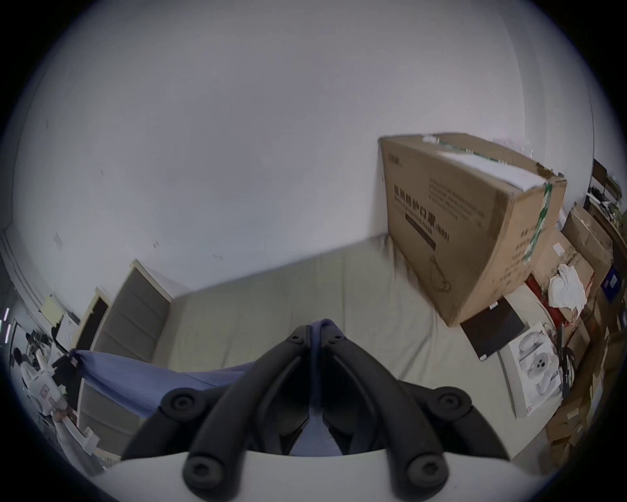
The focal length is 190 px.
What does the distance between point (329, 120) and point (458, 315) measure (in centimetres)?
82.9

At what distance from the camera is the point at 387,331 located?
1.896 feet

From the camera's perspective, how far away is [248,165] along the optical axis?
2.201ft

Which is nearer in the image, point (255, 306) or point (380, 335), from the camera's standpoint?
point (380, 335)

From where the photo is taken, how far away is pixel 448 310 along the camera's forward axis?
0.500 m

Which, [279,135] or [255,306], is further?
[255,306]

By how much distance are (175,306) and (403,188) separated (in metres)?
1.435

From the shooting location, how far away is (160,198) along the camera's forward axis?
2.197ft

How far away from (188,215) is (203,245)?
18.4 cm

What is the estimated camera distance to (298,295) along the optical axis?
0.805m

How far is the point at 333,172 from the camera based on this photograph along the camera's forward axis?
74.0 cm

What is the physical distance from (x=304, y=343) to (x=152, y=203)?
1.029m

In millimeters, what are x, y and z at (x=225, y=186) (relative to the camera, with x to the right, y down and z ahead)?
(-376, -277, 710)

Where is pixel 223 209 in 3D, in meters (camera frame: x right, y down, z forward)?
(-0.411, -0.189, 0.773)

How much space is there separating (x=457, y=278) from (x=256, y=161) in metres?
0.818

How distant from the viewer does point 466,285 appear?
39.0cm

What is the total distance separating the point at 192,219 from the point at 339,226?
725 mm

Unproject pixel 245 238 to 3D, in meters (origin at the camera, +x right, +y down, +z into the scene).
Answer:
(-0.335, -0.066, 0.880)

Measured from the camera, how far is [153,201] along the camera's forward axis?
66.9 centimetres

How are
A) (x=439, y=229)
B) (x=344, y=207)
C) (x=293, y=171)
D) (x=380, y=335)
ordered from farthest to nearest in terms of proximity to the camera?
(x=344, y=207)
(x=293, y=171)
(x=380, y=335)
(x=439, y=229)

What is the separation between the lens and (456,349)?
439 mm

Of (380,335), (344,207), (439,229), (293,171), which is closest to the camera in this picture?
(439,229)

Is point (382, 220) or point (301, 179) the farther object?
point (382, 220)
